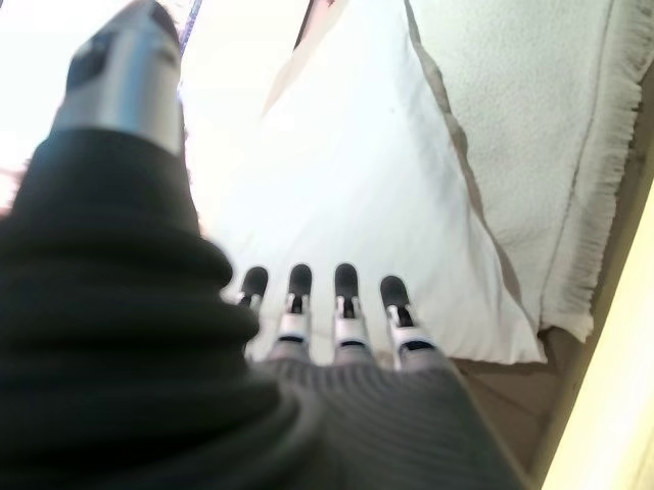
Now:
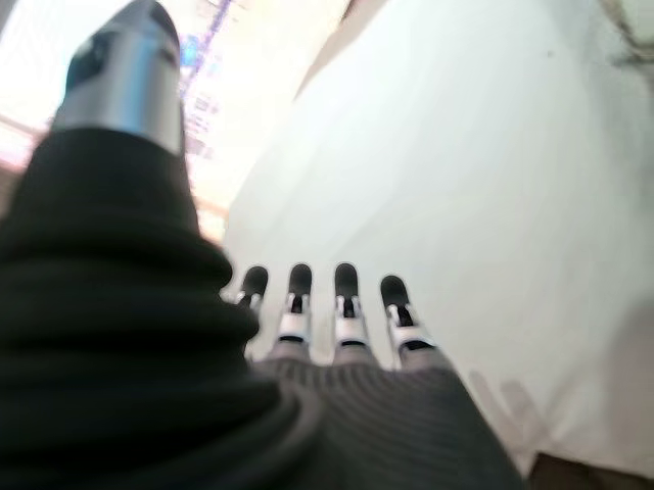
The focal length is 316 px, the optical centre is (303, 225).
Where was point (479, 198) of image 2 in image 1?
[360, 207]
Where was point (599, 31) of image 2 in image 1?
[421, 93]
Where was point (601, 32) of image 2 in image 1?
[423, 93]
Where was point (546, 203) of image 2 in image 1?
[393, 207]
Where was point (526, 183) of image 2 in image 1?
[383, 195]
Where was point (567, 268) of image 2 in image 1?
[406, 246]
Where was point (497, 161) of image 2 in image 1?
[368, 183]
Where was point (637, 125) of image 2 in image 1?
[442, 153]
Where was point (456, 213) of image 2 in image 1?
[348, 219]
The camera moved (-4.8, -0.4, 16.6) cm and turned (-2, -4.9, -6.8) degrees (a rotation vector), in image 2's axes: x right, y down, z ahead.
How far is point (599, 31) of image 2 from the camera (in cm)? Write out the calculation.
Match in image 1: (421, 93)
Lens distortion: too large to triangulate
Depth ≈ 34.9 cm
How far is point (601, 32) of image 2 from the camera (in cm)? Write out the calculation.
Match in image 1: (423, 93)
Lens distortion: too large to triangulate
Depth ≈ 34.8 cm
